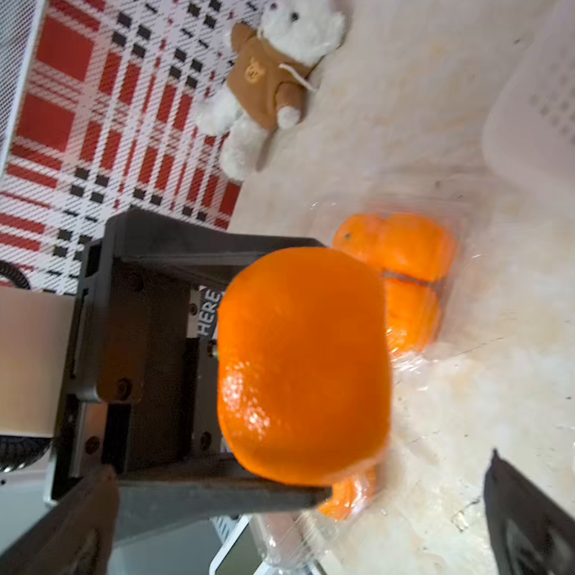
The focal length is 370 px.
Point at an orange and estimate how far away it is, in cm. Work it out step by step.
Location: (304, 372)
Endpoints: (219, 366), (390, 366)
Size in the image = 390 − 219 = 171 px
True size ≈ 4.6 cm
Depth = focal length × true size ÷ size in the image = 370 × 4.6 ÷ 171 = 10.0 cm
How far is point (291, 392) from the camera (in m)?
0.096
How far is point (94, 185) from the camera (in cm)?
68.4
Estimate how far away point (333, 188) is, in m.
0.539
